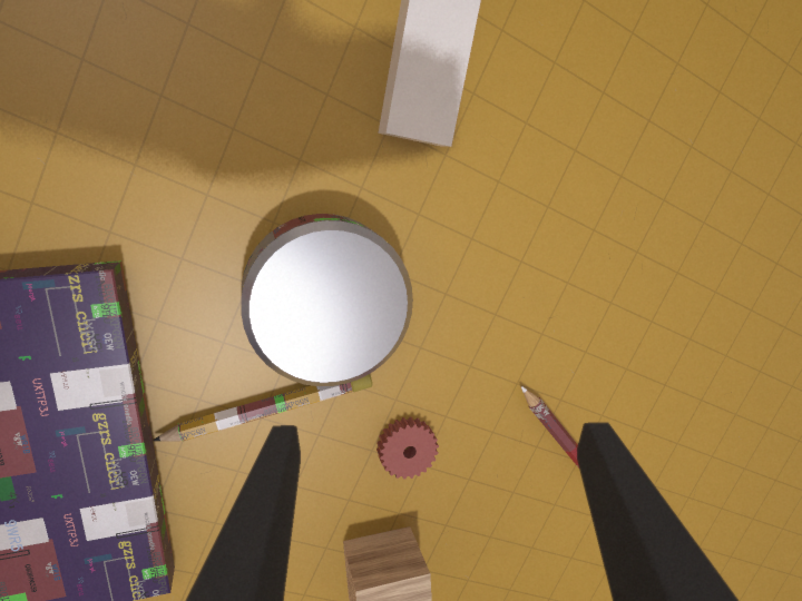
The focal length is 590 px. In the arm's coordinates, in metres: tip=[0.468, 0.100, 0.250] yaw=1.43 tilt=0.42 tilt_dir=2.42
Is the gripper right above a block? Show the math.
Block: at (428, 69)
Going straight down, the gripper lands at: (336, 280)
Error right in the image ≈ 0.051 m
Error up in the image ≈ 0.098 m
Image right, in the arm's axes = (cos(yaw), sin(yaw)) = (cos(1.43), sin(1.43)) = (0.140, 0.990)
Image up, in the arm's axes = (-sin(yaw), cos(yaw)) = (-0.990, 0.140)
Move = error right × image right + error up × image up = 0.051 × (0.140, 0.990) + 0.098 × (-0.990, 0.140) = (-0.090, 0.064) m
New position = tip + move = (0.468, 0.100) + (-0.090, 0.064) = (0.378, 0.164) m
Distance to move = √((-0.090)² + 0.064²) = 0.110 m
Lined up (within 0.02 m)? 0.110 ≥ 0.02, so no
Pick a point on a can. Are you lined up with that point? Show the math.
Can: at (325, 299)
Going straight down, the gripper lands at: (336, 280)
Error right in the image ≈ -0.005 m
Error up in the image ≈ -0.009 m
Image right, in the arm's axes = (cos(yaw), sin(yaw)) = (cos(1.43), sin(1.43)) = (0.140, 0.990)
Image up, in the arm's axes = (-sin(yaw), cos(yaw)) = (-0.990, 0.140)
Move = error right × image right + error up × image up = -0.005 × (0.140, 0.990) + (-0.009) × (-0.990, 0.140) = (0.008, -0.006) m
New position = tip + move = (0.468, 0.100) + (0.008, -0.006) = (0.476, 0.094) m
Distance to move = √(0.008² + (-0.006)²) = 0.010 m
Lined up (within 0.02 m)? 0.010 < 0.02, so yes
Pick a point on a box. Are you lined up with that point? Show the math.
Box: at (76, 443)
Going straight down, the gripper lands at: (336, 280)
Error right in the image ≈ -0.128 m
Error up in the image ≈ -0.076 m
Image right, in the arm's axes = (cos(yaw), sin(yaw)) = (cos(1.43), sin(1.43)) = (0.140, 0.990)
Image up, in the arm's axes = (-sin(yaw), cos(yaw)) = (-0.990, 0.140)
Move = error right × image right + error up × image up = -0.128 × (0.140, 0.990) + (-0.076) × (-0.990, 0.140) = (0.057, -0.137) m
New position = tip + move = (0.468, 0.100) + (0.057, -0.137) = (0.525, -0.037) m
Distance to move = √(0.057² + (-0.137)²) = 0.148 m
Lined up (within 0.02 m)? 0.148 ≥ 0.02, so no
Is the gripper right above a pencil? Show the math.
Pencil: at (260, 410)
Going straight down, the gripper lands at: (336, 280)
Error right in the image ≈ -0.040 m
Error up in the image ≈ -0.075 m
Image right, in the arm's axes = (cos(yaw), sin(yaw)) = (cos(1.43), sin(1.43)) = (0.140, 0.990)
Image up, in the arm's axes = (-sin(yaw), cos(yaw)) = (-0.990, 0.140)
Move = error right × image right + error up × image up = -0.040 × (0.140, 0.990) + (-0.075) × (-0.990, 0.140) = (0.069, -0.050) m
New position = tip + move = (0.468, 0.100) + (0.069, -0.050) = (0.537, 0.050) m
Distance to move = √(0.069² + (-0.050)²) = 0.085 m
Lined up (within 0.02 m)? 0.085 ≥ 0.02, so no
